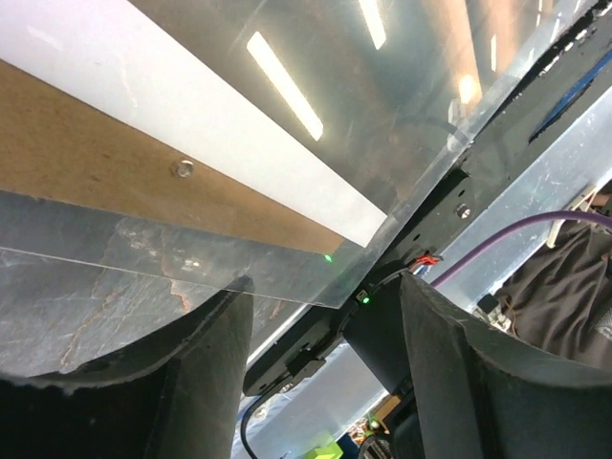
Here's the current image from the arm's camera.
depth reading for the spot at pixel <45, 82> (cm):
6.4
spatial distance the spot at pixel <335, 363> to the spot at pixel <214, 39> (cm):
33.6
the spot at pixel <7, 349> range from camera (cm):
13.5
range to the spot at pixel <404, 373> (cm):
23.1
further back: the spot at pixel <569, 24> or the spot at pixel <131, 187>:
spot at pixel <569, 24>
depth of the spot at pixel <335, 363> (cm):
37.2
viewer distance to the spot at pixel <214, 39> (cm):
7.8
